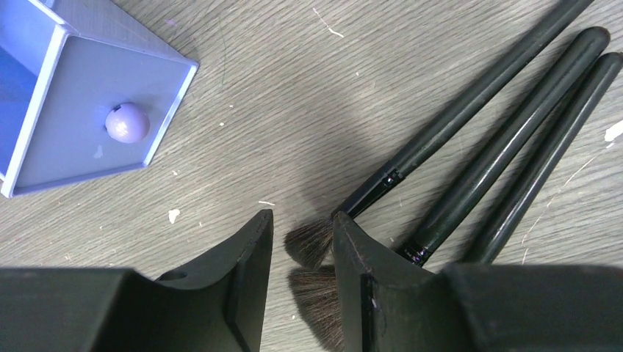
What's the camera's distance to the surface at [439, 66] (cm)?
approximately 14.2 cm
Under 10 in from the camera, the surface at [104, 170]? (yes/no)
yes
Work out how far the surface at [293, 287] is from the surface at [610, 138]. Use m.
approximately 0.163 m
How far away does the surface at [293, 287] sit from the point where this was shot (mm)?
approximately 184 mm
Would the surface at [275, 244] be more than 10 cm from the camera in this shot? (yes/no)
yes
